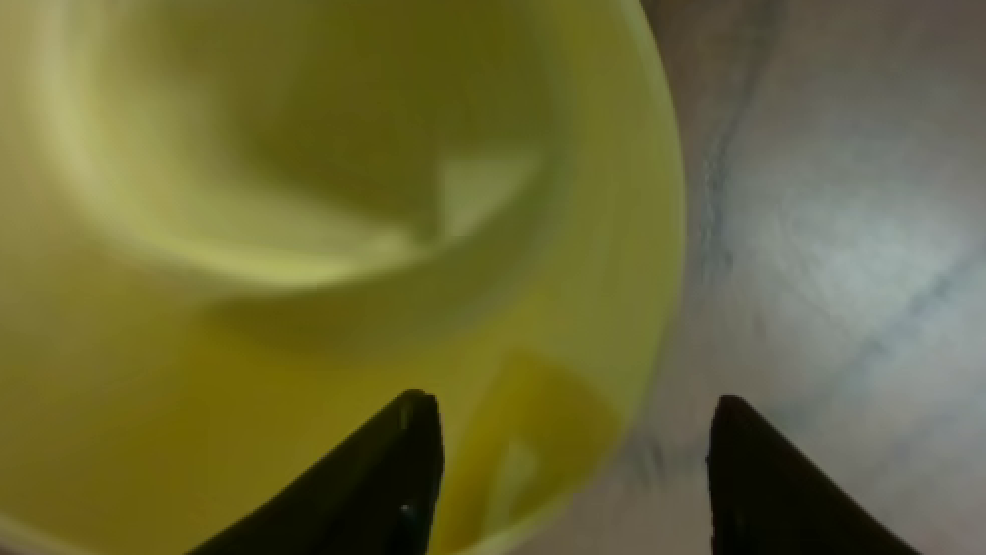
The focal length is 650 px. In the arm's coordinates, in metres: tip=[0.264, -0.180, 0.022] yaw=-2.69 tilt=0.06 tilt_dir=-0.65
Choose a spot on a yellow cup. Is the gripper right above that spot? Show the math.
Yellow cup: pixel (307, 179)
Where the gripper would land: (572, 323)
Offset right in the image ≈ -0.048 m
Offset up in the image ≈ 0.030 m
Image right, in the arm's axes = (cos(yaw), sin(yaw)) = (cos(-2.69), sin(-2.69)) = (-0.900, -0.436)
Image up, in the arm's axes = (-sin(yaw), cos(yaw)) = (0.436, -0.900)
Move = offset right × image right + offset up × image up = -0.048 × (-0.900, -0.436) + 0.030 × (0.436, -0.900) = (0.056, -0.006) m
New position = tip + move = (0.264, -0.180) + (0.056, -0.006) = (0.320, -0.186) m
Distance to move = √(0.056² + (-0.006)²) = 0.056 m
Lined up (within 0.02 m)? 0.056 ≥ 0.02, so no
